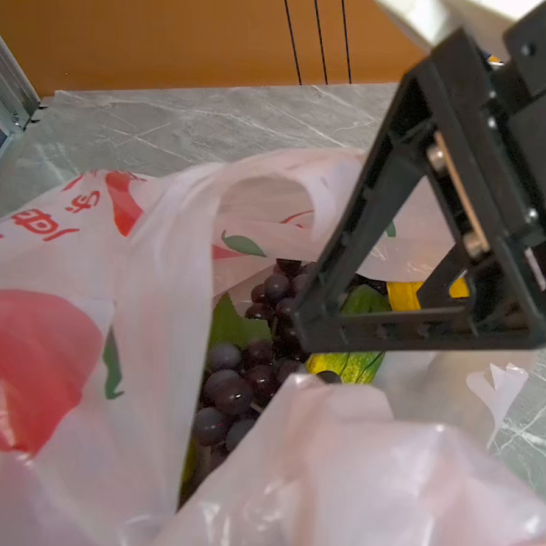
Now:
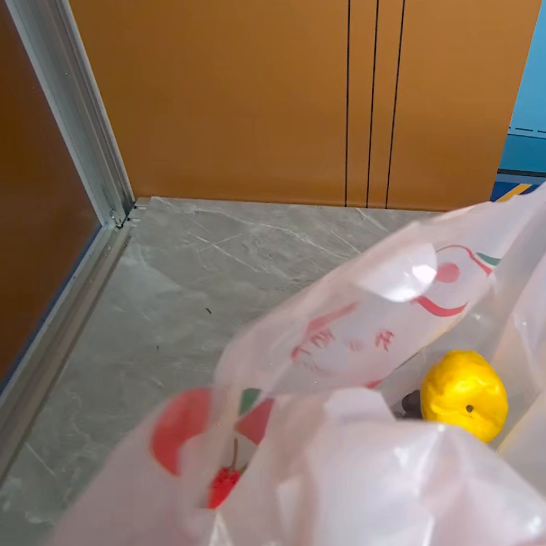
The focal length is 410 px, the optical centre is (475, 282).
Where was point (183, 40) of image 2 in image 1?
out of view
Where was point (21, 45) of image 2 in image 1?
out of view
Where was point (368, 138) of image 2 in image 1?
out of view
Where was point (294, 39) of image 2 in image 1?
out of view
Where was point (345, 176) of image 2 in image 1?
[291, 45]
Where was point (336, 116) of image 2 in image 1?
out of view
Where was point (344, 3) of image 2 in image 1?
out of view
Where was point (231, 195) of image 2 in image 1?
[158, 85]
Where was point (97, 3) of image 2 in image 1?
out of view
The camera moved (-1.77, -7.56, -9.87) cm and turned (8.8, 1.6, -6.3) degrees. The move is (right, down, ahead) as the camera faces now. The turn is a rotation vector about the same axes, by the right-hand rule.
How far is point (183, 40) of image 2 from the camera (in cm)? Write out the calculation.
In image 1: out of view, so can't triangulate
Depth: about 52.4 cm
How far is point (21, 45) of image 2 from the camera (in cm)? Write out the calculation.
In image 1: out of view, so can't triangulate
Depth: about 44.5 cm
